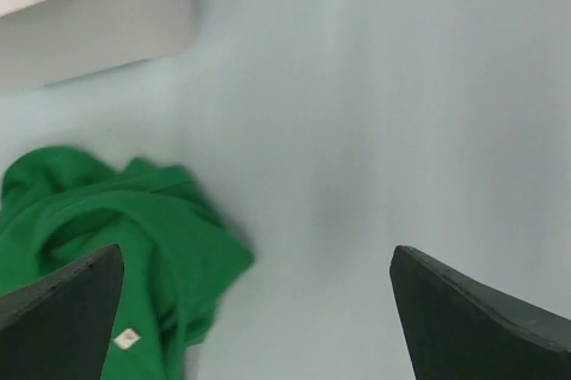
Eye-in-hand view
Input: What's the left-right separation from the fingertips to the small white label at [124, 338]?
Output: 3.8 inches left.
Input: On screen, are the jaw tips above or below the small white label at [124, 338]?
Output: Above.
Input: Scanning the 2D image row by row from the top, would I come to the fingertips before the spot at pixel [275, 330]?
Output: Yes.
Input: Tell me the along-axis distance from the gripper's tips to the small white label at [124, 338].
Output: 2.2 inches.
